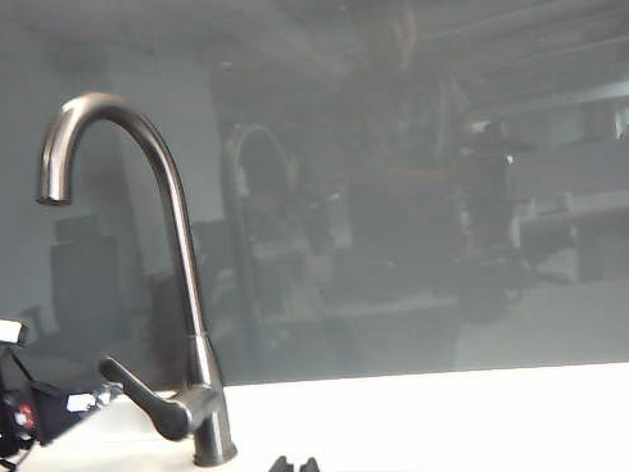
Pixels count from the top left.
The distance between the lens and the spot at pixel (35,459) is 732 mm.
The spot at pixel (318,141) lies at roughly 656 mm from the camera.
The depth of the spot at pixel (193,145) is 701 mm.
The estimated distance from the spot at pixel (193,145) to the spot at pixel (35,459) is 430 mm.
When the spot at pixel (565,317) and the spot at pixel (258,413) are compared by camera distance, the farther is the spot at pixel (258,413).
